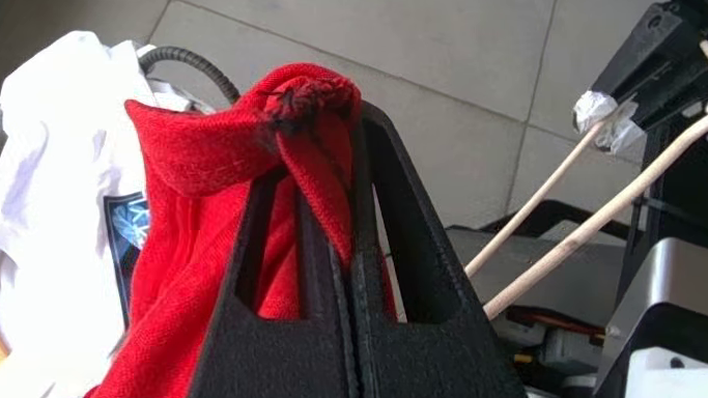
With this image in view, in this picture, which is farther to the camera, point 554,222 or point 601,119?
point 554,222

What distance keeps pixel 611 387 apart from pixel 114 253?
40.9 cm

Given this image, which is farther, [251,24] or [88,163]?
[251,24]

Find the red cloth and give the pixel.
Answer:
(185,211)

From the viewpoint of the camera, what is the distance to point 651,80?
0.354m

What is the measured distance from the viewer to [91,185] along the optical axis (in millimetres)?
580

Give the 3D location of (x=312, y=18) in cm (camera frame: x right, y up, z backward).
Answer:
(-6.9, 29.7, -108.2)

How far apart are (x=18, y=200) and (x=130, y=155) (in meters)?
0.107

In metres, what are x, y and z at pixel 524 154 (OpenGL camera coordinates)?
(0.258, 0.071, -1.079)

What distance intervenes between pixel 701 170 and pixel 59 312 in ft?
1.771

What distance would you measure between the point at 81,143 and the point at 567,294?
0.518 metres

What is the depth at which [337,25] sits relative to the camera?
108.7 centimetres

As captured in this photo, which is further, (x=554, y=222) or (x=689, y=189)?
(x=554, y=222)

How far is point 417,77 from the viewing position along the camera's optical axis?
1084 millimetres

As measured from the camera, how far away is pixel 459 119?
1.074 m

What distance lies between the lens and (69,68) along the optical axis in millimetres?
597

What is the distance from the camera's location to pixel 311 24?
1077 mm

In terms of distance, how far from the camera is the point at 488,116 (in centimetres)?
108.8
